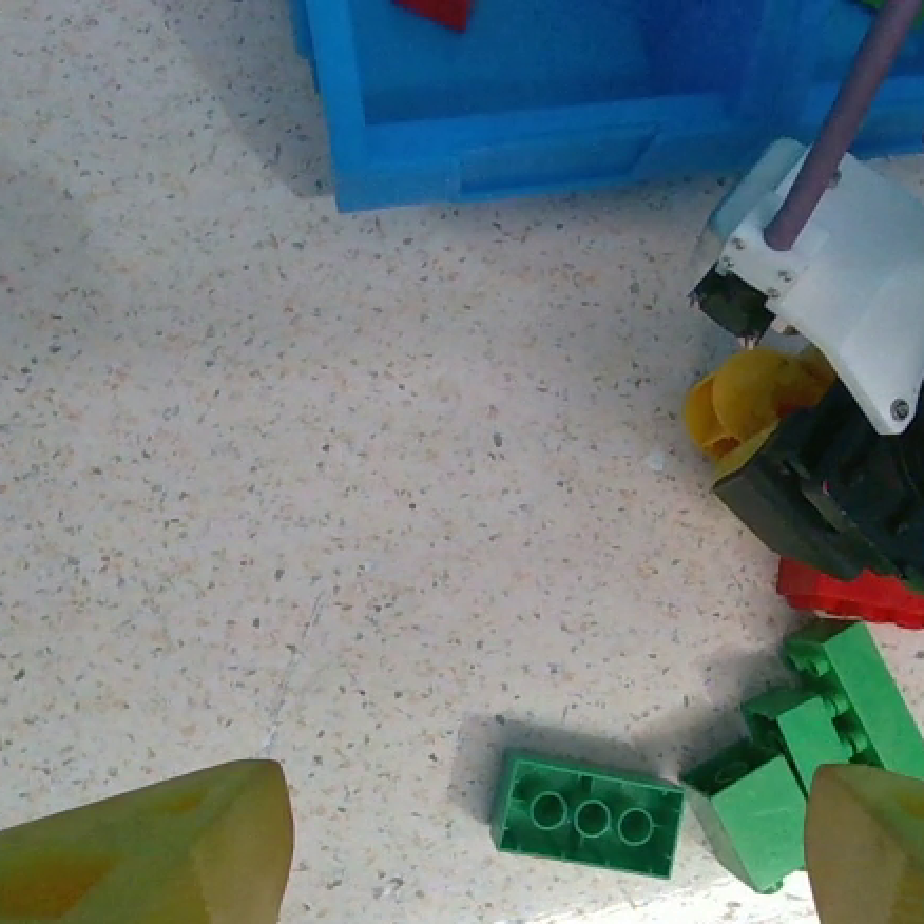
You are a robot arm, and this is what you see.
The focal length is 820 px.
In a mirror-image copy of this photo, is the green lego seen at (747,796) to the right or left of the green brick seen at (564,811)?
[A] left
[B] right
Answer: A
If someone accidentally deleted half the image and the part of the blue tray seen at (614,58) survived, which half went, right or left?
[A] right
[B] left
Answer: B
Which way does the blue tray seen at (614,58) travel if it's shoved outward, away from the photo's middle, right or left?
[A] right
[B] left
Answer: A
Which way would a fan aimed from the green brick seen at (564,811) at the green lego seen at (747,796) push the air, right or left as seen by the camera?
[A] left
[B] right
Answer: B
